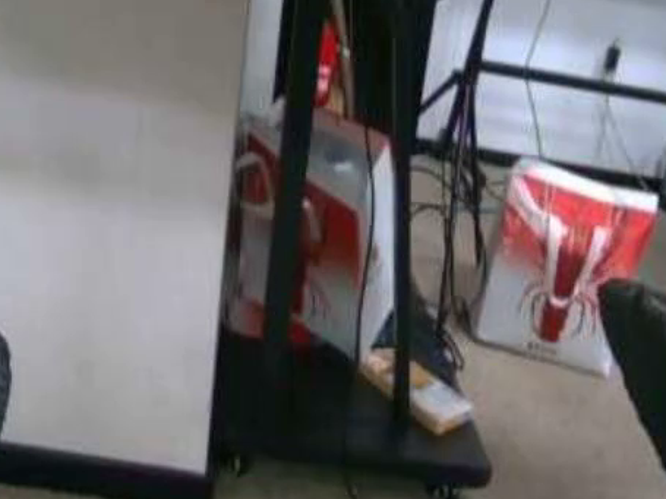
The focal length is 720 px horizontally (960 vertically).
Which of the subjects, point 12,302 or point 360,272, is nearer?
point 12,302

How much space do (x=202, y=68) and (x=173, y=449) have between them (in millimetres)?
392

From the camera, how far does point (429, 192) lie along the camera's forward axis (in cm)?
244.7

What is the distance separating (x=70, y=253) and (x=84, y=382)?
0.137 m

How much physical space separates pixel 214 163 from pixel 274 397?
329 mm

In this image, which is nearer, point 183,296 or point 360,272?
point 183,296

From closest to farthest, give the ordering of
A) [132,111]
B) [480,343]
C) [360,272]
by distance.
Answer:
1. [132,111]
2. [360,272]
3. [480,343]

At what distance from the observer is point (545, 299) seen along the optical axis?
5.087ft

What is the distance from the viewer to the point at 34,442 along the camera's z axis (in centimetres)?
92.7

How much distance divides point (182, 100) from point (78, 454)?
39.8cm

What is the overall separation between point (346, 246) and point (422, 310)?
426 millimetres

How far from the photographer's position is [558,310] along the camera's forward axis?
5.105 feet

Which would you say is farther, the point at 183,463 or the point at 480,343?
the point at 480,343

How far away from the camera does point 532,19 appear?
2.953 m

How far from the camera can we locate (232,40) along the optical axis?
2.684ft

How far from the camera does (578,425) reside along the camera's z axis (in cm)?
141.0

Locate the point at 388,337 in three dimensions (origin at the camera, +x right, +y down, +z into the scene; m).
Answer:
(0.093, 0.114, 1.231)

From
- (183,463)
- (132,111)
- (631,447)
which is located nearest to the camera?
(132,111)

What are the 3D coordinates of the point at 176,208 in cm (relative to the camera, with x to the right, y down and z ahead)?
(-19.2, -3.7, 86.2)

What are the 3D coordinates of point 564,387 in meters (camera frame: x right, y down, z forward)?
(0.470, 0.214, 1.525)

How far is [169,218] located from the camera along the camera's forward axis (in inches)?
34.04

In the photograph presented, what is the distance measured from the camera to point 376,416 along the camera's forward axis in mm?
1121

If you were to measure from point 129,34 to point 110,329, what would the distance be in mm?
285
